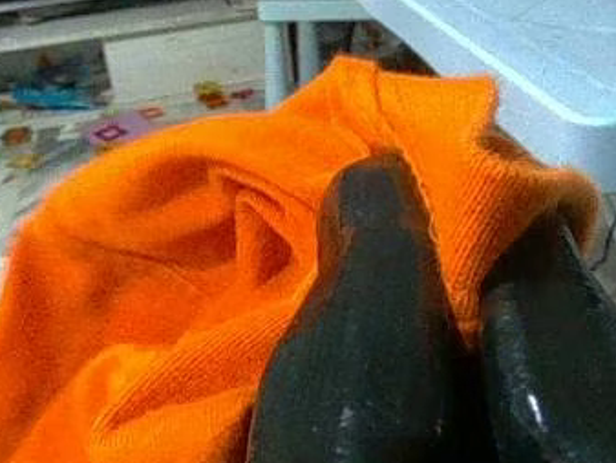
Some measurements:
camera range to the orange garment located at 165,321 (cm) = 14
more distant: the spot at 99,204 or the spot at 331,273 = spot at 99,204
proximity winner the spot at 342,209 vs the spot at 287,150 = spot at 342,209
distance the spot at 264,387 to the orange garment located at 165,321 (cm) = 7
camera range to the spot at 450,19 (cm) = 57
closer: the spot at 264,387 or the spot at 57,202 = spot at 264,387
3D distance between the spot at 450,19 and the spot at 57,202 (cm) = 49
